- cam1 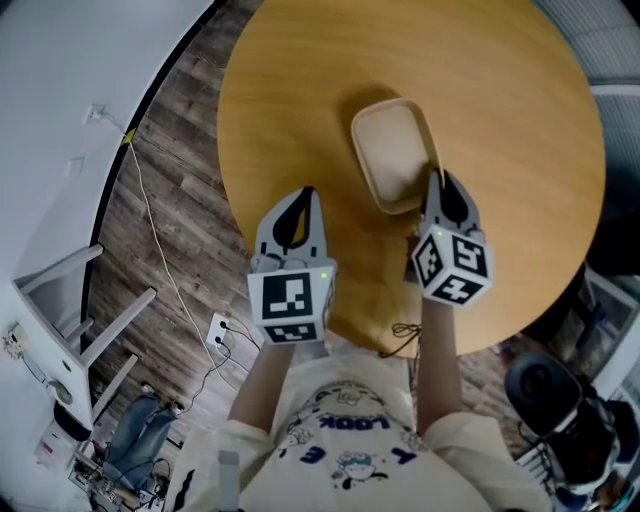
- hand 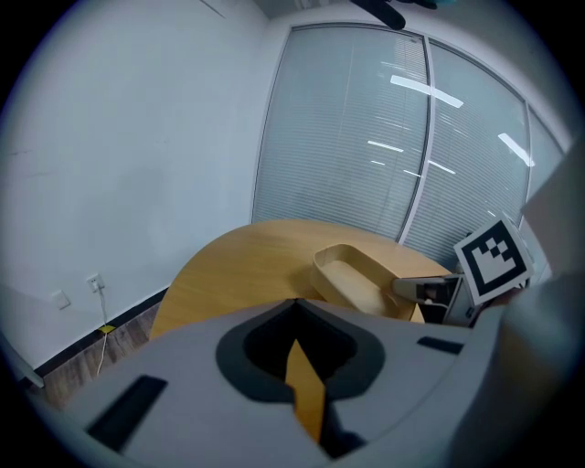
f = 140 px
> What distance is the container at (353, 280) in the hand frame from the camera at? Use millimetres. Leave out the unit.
235
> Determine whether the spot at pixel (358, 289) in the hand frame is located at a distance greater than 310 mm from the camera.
no
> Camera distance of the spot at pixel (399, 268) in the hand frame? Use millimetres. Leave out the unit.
392
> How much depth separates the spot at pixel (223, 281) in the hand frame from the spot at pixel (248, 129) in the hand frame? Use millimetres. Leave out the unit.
580
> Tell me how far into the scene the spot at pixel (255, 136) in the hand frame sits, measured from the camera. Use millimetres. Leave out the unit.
802
